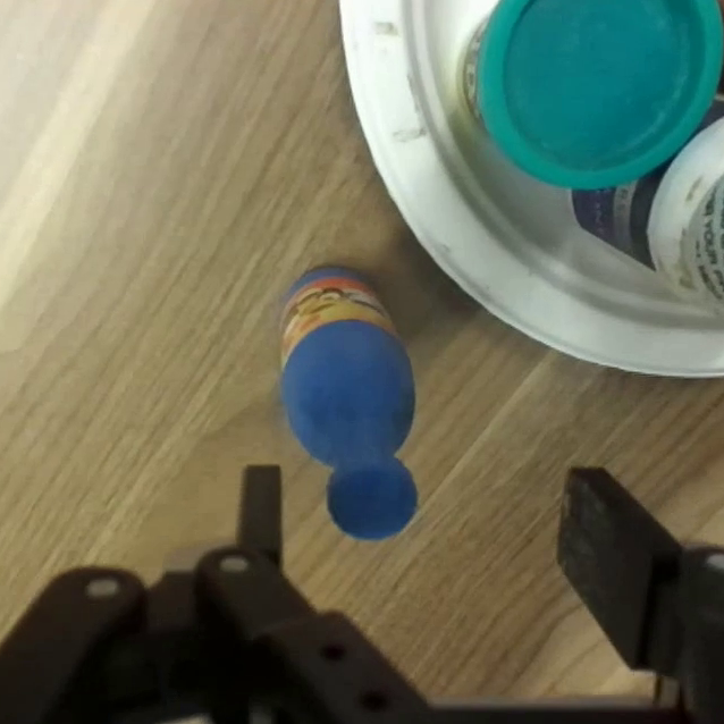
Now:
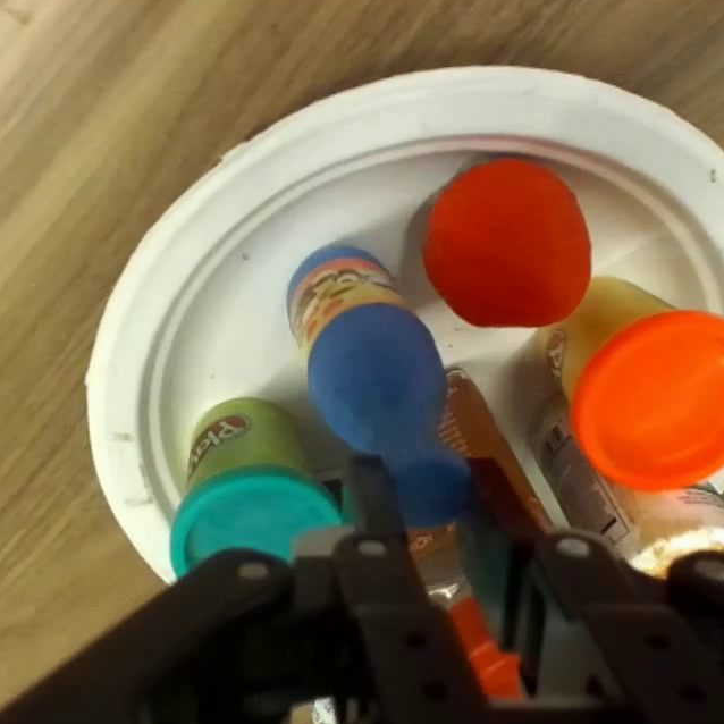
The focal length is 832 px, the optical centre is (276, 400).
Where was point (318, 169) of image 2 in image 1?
out of view
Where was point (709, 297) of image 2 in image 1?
out of view
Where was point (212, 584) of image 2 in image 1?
on the gripper
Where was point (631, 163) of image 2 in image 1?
out of view
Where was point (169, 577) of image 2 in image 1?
[451, 258]
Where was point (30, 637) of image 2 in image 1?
[273, 421]
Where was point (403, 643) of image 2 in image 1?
on the gripper
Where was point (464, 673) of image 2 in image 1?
on the gripper
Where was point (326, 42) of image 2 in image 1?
out of view
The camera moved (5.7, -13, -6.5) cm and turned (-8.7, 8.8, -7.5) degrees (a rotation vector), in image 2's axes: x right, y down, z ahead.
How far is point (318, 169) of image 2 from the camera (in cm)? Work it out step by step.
Match in image 1: out of view, so can't triangulate
Depth by eye ≈ 22.2 cm
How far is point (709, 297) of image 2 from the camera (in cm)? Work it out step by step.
Match in image 1: out of view, so can't triangulate
Depth by eye ≈ 25.6 cm
